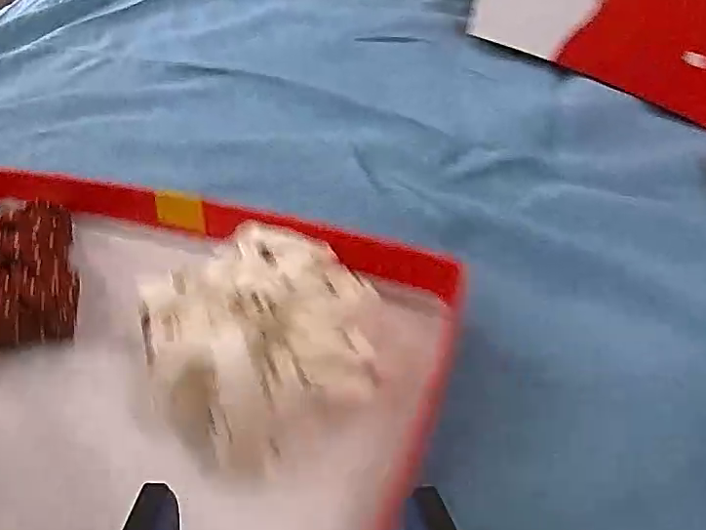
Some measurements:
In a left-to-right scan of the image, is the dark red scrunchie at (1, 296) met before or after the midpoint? before
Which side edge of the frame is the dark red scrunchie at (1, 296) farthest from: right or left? right
